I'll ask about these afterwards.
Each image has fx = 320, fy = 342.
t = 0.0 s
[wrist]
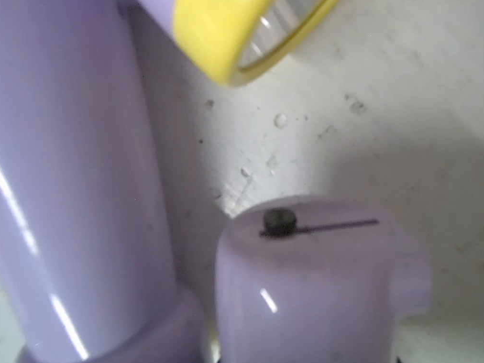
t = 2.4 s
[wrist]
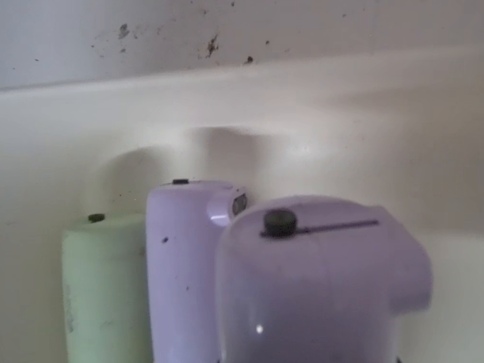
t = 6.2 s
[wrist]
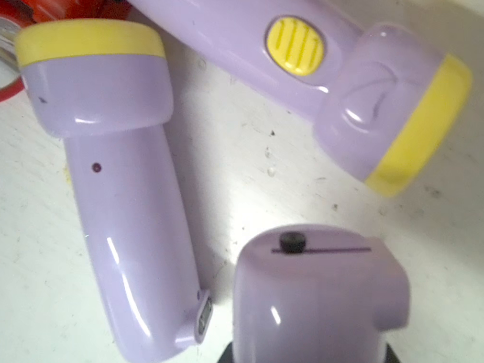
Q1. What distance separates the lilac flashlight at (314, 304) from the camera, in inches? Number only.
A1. 2.5

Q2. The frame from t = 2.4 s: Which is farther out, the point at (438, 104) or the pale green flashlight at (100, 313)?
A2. pale green flashlight at (100, 313)

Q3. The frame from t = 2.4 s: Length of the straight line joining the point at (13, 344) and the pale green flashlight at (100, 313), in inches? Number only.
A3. 1.5

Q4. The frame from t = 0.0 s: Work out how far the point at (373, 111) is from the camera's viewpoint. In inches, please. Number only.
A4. 3.2

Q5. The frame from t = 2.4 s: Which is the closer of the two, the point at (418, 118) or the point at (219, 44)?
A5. point at (418, 118)

